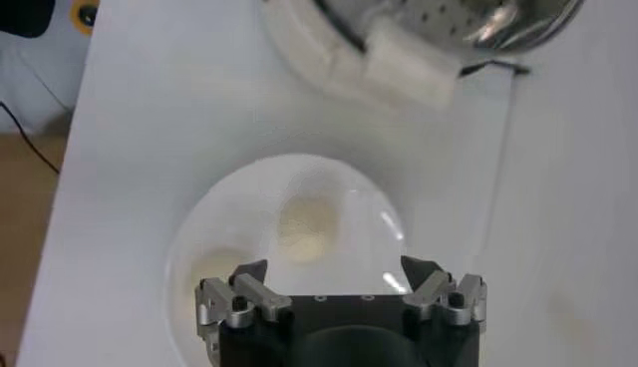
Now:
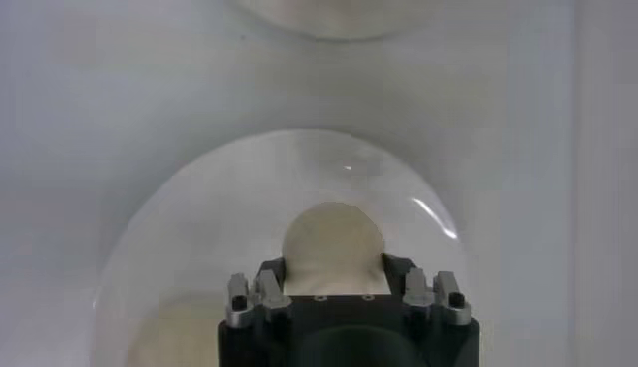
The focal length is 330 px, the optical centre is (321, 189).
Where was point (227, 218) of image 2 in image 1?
[254, 209]
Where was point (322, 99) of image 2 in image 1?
[326, 135]
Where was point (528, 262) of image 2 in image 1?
[451, 267]
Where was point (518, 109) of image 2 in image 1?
[458, 159]
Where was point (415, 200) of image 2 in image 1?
[381, 214]
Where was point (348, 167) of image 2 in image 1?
[338, 185]
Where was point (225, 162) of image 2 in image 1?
[260, 171]
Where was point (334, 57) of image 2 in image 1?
[338, 108]
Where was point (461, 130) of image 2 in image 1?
[416, 168]
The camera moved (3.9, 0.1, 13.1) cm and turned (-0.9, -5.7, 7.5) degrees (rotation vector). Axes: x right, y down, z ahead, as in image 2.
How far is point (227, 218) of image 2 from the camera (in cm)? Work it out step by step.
In image 1: (254, 209)
Lens distortion: small
Corrected for the turn = (254, 209) rotated by (0.9, 5.7, -7.5) degrees = (290, 210)
Parallax in x = 290 - 227 = 63 px
Pixels from centre = 290 - 321 = -31 px
Depth = (focal length * move right - pixels from centre * move ahead) / parallax = (330 * 3.9 - (-31) * 13.1) / 63 = (1287 - (-406.1)) / 63 = 1693.1 / 63 = 26.9 cm
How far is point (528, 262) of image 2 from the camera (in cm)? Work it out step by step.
In image 1: (451, 267)
Lens distortion: small
Corrected for the turn = (451, 267) rotated by (0.9, 5.7, -7.5) degrees = (499, 245)
Parallax in x = 499 - 528 = -29 px
Pixels from centre = 499 - 321 = 178 px
Depth = (focal length * move right - pixels from centre * move ahead) / parallax = (330 * 3.9 - 178 * 13.1) / (-29) = (1287 - 2331.8) / (-29) = -1044.8 / (-29) = 36.0 cm
